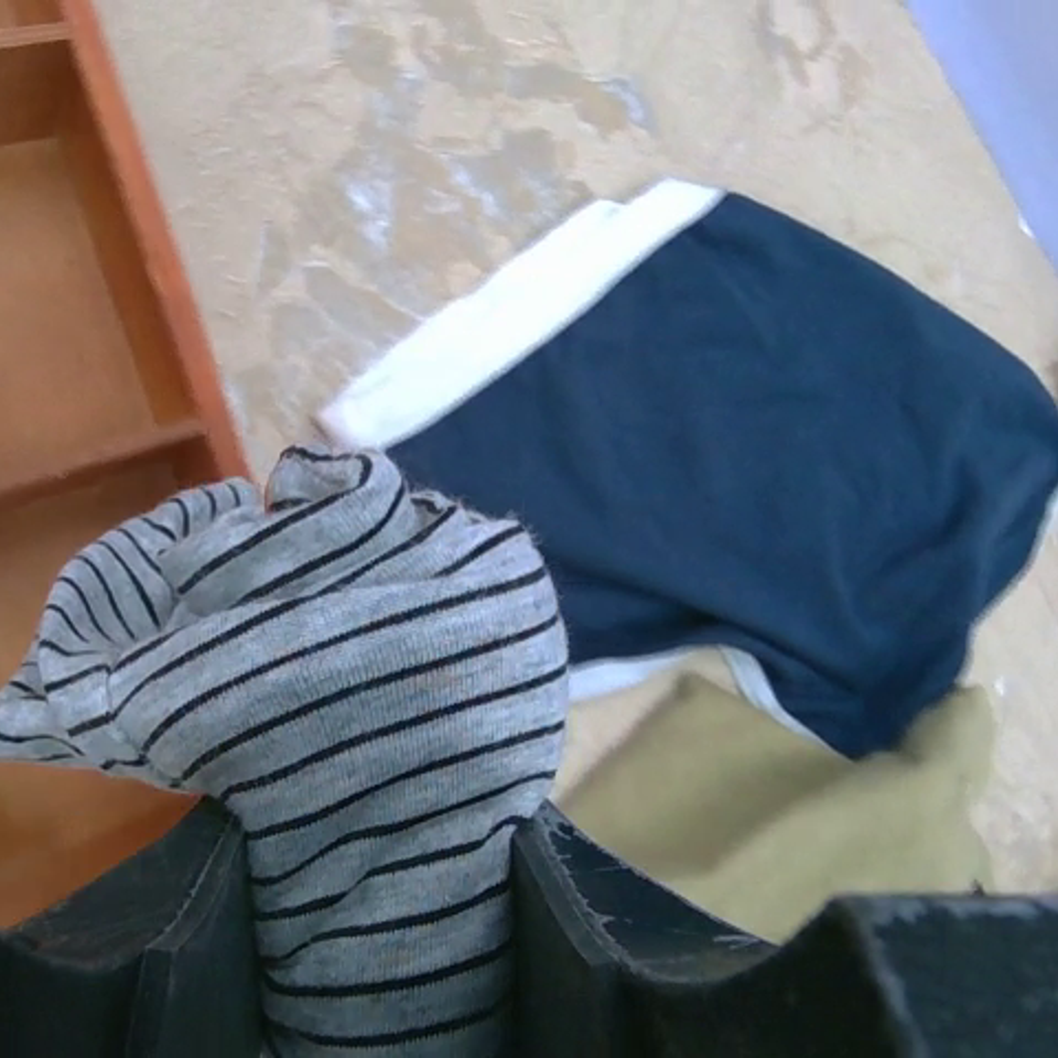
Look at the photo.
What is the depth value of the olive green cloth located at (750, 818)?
approximately 27.7 centimeters
